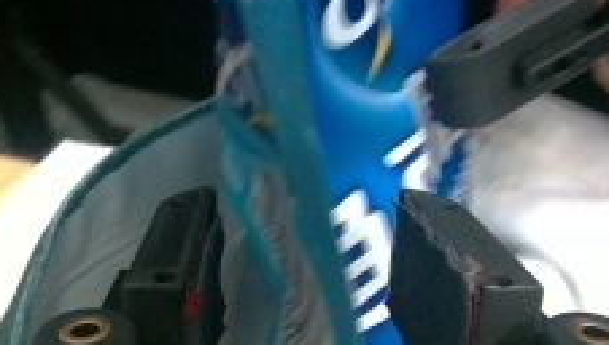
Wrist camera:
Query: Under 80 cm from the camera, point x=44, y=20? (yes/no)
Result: no
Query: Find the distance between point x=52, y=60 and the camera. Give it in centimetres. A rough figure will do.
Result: 134 cm
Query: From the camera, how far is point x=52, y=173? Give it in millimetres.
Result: 379 mm
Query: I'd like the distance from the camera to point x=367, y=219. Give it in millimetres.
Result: 122 mm
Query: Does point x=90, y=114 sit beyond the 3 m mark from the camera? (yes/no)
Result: no
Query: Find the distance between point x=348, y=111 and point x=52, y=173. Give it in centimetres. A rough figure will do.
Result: 32 cm
